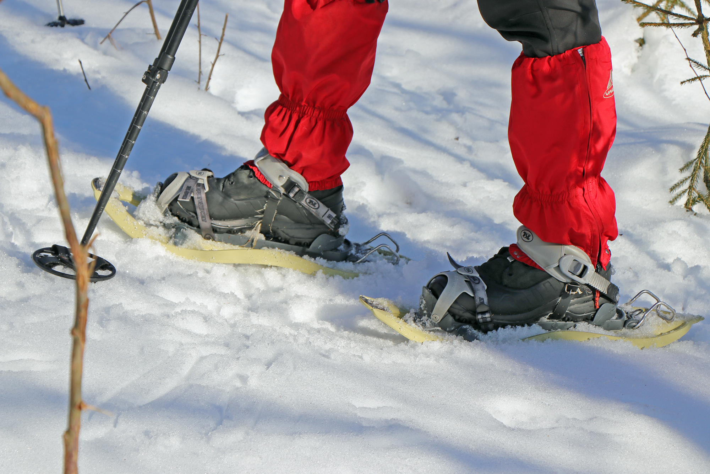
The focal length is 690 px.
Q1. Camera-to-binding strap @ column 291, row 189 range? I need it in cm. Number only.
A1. 126.3

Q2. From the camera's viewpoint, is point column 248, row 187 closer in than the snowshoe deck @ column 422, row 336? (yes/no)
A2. No.

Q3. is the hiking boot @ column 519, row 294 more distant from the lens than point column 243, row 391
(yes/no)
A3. Yes.

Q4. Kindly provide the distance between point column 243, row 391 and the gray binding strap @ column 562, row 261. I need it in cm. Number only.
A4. 53.4

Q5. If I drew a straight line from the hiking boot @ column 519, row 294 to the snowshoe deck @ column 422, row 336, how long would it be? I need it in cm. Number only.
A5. 17.8

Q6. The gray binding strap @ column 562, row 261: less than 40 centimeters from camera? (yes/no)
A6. No.

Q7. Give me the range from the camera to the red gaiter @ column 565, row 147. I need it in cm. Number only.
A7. 101.9

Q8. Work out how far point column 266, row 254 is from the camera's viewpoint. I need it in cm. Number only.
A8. 124.8

